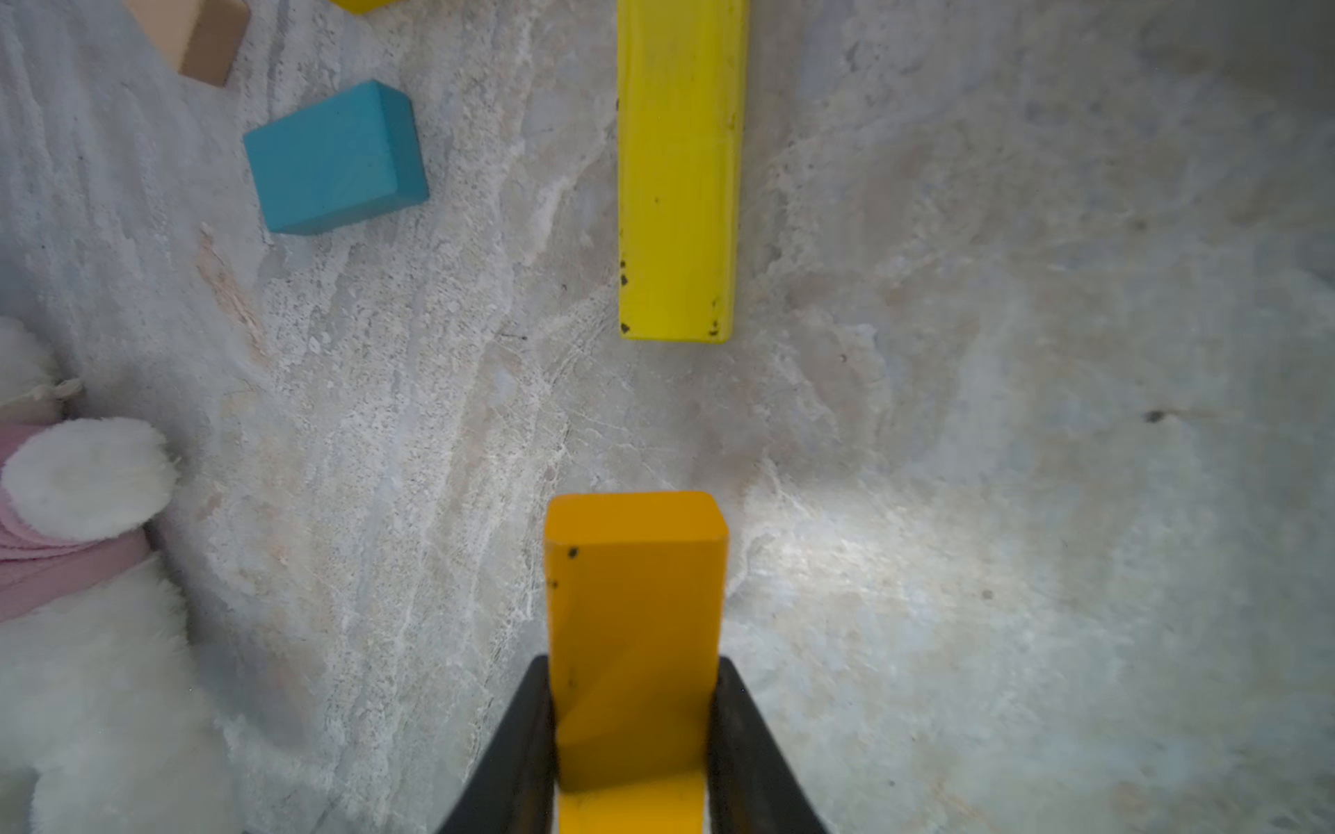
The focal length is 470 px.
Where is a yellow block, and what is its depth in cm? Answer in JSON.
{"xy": [678, 39], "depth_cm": 10.6}
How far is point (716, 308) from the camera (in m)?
0.117
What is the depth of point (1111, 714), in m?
0.120
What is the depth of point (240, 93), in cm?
16.8
